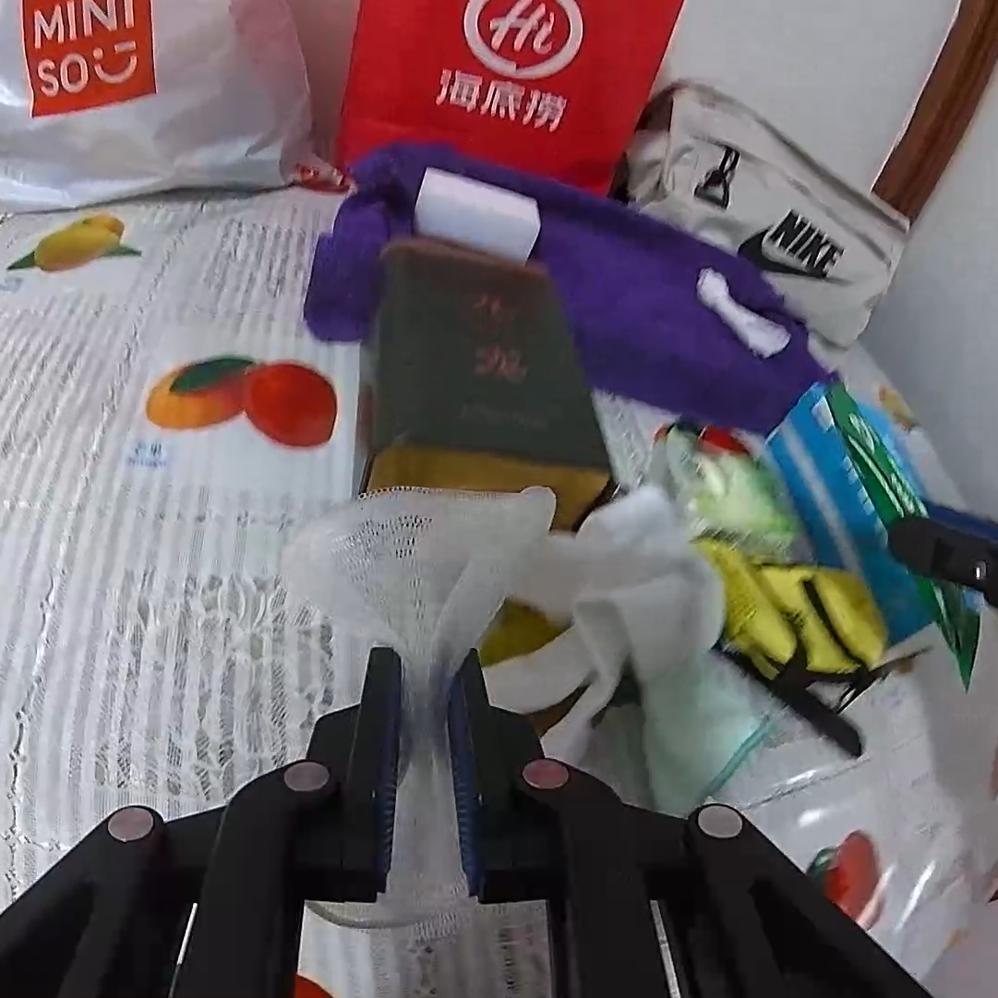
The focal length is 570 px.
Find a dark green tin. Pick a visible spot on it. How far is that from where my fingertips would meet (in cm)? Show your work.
Where the fingertips would meet: pixel (419, 669), depth ≈ 13.1 cm
Dark green tin: pixel (486, 379), depth ≈ 17.7 cm
Forward = object depth − fingertip depth = 17.7 − 13.1 = 4.6 cm
Right of the fingertips ≈ 2.1 cm
Down from the fingertips ≈ -8.0 cm
Total distance = √(forward² + right² + down²) = √(4.6² + 2.1² + (-8.0)²) = 9.5 cm
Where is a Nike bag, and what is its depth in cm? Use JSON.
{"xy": [772, 241], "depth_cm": 39.8}
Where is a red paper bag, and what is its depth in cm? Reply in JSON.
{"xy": [513, 38], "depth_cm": 28.9}
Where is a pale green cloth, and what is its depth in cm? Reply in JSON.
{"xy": [693, 739], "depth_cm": 17.2}
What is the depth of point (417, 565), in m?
0.131
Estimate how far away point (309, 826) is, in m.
0.071
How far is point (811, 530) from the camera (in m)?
0.274
